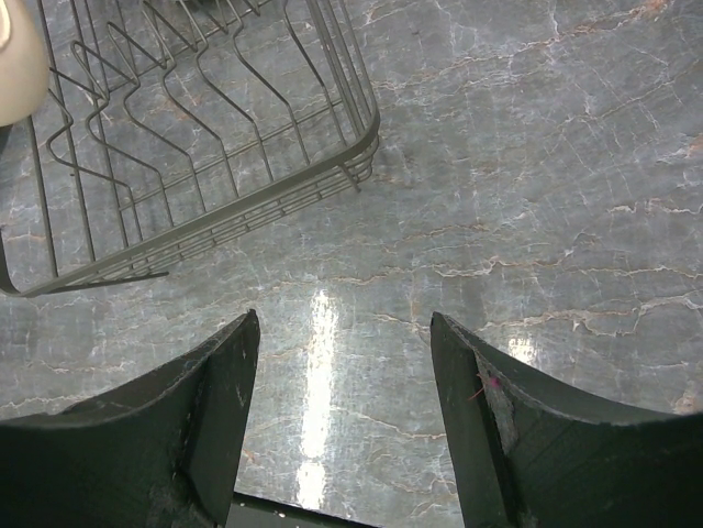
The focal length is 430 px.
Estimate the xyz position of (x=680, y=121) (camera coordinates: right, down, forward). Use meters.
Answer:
(0.210, -0.091, 0.270)

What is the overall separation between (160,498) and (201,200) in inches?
11.61

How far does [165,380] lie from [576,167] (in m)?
0.28

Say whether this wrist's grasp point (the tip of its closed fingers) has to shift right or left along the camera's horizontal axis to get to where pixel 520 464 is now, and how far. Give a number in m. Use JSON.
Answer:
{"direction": "right", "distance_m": 0.031}

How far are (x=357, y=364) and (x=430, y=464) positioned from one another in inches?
3.21

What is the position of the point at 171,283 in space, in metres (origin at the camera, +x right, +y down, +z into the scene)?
(-0.147, 0.015, 0.355)

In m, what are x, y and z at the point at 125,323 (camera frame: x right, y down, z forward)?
(-0.190, 0.050, 0.363)

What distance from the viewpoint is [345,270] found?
0.32 metres

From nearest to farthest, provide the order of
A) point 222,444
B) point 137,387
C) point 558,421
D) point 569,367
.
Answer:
point 558,421 → point 137,387 → point 222,444 → point 569,367

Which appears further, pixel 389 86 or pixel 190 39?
pixel 190 39

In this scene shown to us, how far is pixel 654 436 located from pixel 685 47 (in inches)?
13.20

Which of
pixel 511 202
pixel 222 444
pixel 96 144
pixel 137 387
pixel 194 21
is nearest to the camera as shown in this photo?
pixel 137 387

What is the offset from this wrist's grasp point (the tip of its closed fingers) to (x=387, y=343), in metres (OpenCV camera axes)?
(0.028, 0.034, 0.153)

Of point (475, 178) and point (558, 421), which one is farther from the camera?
point (475, 178)

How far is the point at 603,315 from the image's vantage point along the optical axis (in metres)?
0.27

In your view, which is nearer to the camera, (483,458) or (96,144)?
(483,458)

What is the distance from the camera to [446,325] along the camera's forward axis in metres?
0.13

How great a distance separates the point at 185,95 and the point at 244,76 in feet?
0.19

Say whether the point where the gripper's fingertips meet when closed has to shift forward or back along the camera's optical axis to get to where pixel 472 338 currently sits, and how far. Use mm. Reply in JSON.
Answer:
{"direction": "back", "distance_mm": 32}

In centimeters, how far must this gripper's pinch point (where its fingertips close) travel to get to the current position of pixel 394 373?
16.3

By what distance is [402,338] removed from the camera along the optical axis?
0.985ft

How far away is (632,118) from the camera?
27.8 cm

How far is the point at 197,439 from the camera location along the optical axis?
0.09 m

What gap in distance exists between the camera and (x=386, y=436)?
295 mm

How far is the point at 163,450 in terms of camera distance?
0.241 ft

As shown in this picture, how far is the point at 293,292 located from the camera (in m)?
0.33

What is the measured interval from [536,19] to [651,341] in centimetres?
23.1
